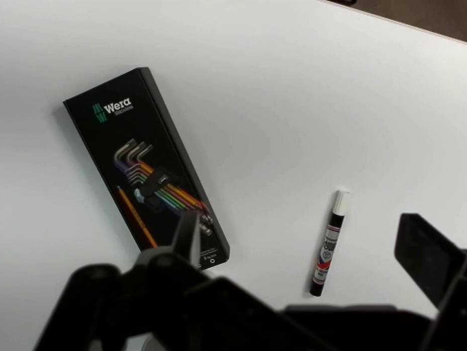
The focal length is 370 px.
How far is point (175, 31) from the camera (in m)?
0.407
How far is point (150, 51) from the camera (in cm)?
41.4
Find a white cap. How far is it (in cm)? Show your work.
Location: (342, 204)
Opposite edges: (339, 215), (344, 191)
Size in the image = √((344 - 339)² + (215 - 191)²) = 25 px
Actual size ≈ 2.9 cm
Depth = focal length · actual size / size in the image = 370 · 2.9 / 25 = 42.9 cm
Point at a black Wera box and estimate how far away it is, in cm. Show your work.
Location: (118, 112)
Opposite edges: (112, 196), (190, 160)
Size in the image = √((190 - 112)² + (196 - 160)²) = 86 px
Actual size ≈ 10.0 cm
Depth = focal length · actual size / size in the image = 370 · 10.0 / 86 = 43.0 cm
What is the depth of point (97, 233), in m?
0.482
